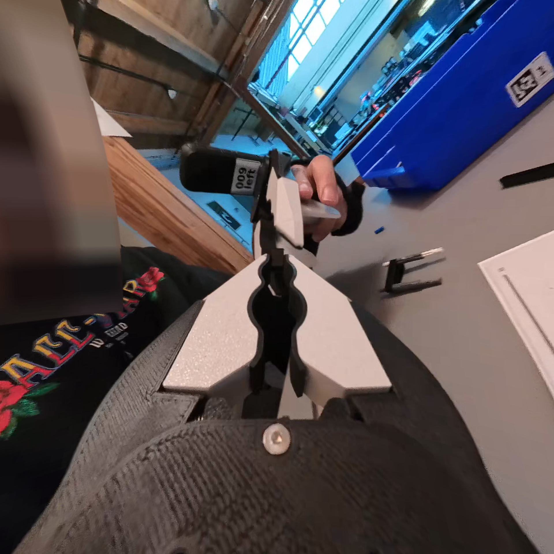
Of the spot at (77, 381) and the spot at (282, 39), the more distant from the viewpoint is the spot at (282, 39).
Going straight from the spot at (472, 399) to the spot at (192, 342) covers 143 mm.
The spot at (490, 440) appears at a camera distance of 105 mm.
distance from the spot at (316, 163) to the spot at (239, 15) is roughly 5401 mm
